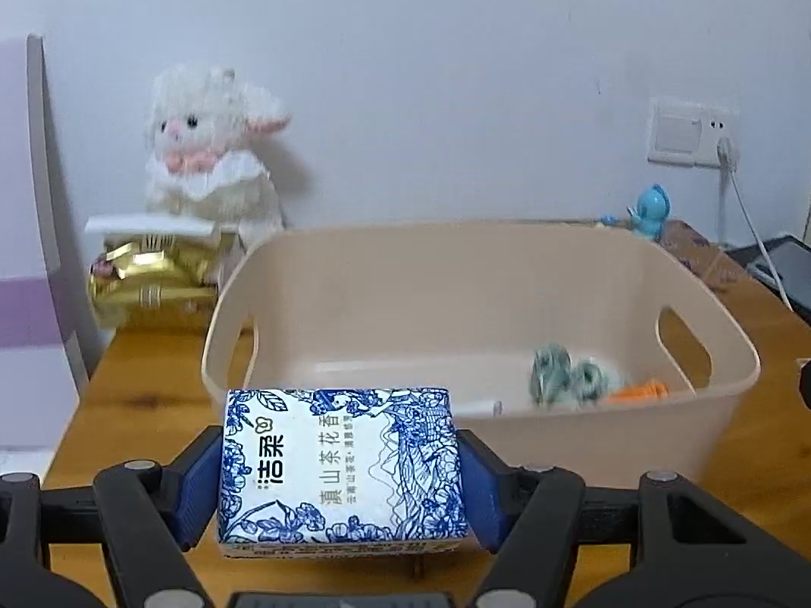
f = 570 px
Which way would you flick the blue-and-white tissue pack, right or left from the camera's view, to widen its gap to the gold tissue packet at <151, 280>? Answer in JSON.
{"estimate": "right"}
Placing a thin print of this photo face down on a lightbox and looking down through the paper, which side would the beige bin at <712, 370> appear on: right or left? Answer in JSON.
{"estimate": "left"}
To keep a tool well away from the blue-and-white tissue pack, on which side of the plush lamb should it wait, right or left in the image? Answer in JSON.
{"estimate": "left"}
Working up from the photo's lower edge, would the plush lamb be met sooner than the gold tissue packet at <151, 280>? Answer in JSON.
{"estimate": "no"}
